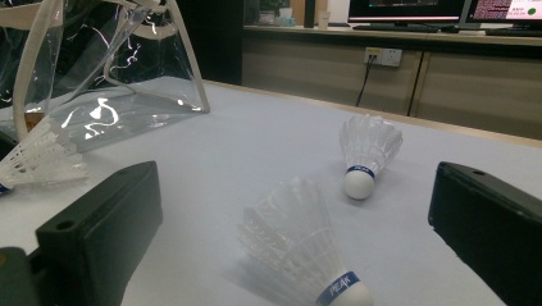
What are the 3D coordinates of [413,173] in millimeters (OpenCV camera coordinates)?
(147, 21, 287)

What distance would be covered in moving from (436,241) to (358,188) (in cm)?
6.6

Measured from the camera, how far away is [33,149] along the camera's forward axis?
0.813 feet

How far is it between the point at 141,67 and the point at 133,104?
5.2 centimetres

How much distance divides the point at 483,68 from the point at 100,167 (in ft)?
4.421

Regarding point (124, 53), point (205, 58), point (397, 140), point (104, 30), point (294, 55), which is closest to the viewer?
point (397, 140)

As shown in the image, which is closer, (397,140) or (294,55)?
(397,140)

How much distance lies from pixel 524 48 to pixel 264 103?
3.658 ft

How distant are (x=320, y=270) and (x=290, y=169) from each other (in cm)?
15.1

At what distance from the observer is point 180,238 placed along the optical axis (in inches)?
7.85

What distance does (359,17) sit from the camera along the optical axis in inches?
60.82

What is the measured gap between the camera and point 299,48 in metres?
1.463

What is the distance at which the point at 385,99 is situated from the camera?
133.1 centimetres

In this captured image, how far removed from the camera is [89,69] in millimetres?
320

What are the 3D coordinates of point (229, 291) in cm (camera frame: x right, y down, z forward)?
(-2.4, 8.1, 16.2)

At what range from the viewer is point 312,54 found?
143.8 cm

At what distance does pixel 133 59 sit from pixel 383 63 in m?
1.176

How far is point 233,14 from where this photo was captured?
113.4 centimetres

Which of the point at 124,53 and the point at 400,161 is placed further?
the point at 124,53

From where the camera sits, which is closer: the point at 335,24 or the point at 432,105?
the point at 432,105

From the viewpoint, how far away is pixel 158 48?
36.9 centimetres

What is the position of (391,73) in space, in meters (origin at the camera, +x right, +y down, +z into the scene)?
(0.554, -0.366, 1.276)

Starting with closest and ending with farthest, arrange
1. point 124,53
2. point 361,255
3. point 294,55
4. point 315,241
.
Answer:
point 315,241 → point 361,255 → point 124,53 → point 294,55
